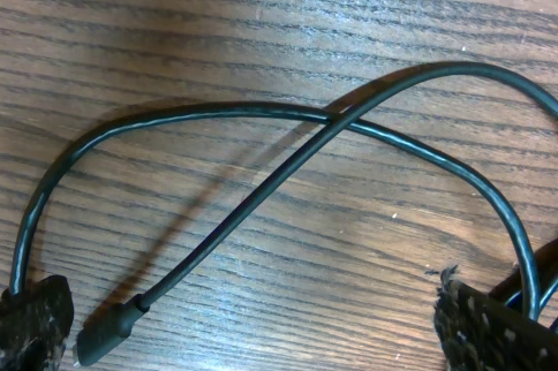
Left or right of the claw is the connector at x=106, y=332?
left
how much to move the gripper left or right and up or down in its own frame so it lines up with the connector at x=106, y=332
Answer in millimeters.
left: 52 mm, down: 37 mm
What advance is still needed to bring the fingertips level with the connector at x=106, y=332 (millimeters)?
20 mm
